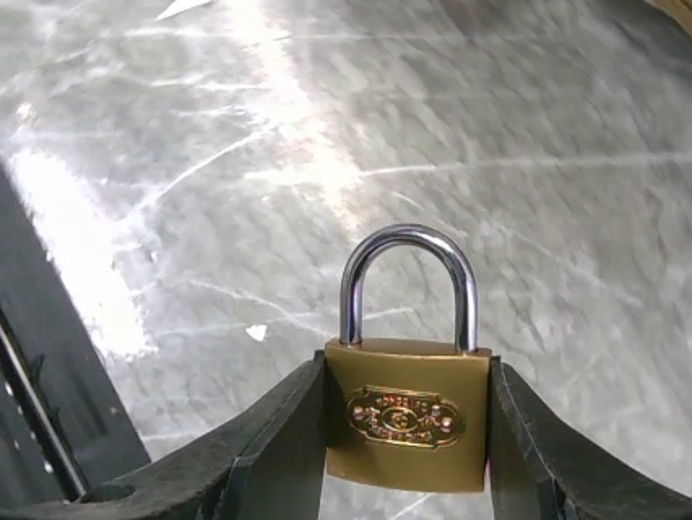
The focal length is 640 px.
Lengthwise, the padlock comes in at around 5.8 centimeters.
To grasp the padlock, the gripper must open about 3.5 centimeters.
The depth of the padlock is 13.6 centimeters.
